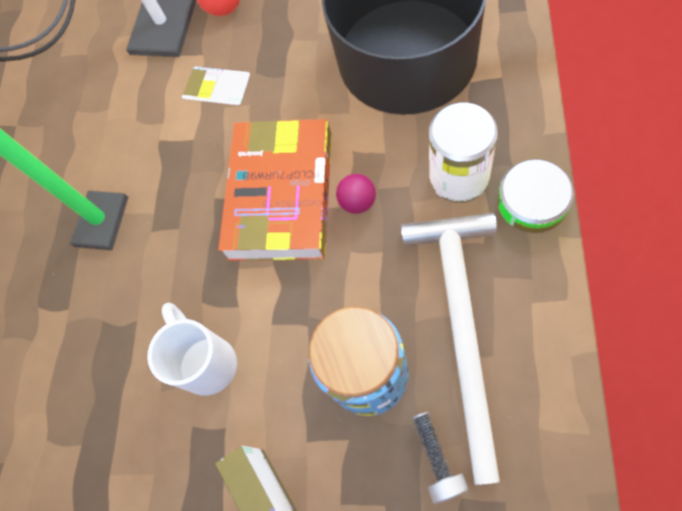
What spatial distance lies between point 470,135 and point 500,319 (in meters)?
0.211

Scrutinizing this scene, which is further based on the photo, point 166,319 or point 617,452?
point 617,452

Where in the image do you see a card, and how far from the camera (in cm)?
(216, 85), 84.0 cm

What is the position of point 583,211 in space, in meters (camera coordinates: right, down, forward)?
(0.568, -0.104, 1.347)

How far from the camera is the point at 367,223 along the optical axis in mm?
730

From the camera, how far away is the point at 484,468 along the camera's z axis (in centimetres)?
58.5

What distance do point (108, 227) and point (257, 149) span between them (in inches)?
8.38

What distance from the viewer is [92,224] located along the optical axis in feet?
2.524

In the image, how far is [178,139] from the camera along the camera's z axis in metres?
0.817

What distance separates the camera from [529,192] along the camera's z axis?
675mm

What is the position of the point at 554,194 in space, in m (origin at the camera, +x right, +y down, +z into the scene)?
(0.249, -0.072, 0.669)

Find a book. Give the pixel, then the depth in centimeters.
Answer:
(277,191), 72.5 centimeters

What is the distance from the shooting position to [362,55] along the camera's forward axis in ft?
2.257

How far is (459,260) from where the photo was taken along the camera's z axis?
2.198 ft

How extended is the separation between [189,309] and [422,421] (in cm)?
31.0

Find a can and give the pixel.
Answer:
[535, 196]

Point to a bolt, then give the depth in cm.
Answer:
[438,463], 59.3 cm

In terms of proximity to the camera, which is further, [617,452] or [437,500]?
[617,452]

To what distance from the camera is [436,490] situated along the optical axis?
1.892ft

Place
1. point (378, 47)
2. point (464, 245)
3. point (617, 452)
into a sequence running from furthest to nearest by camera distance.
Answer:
point (617, 452), point (378, 47), point (464, 245)

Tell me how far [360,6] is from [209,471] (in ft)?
2.080
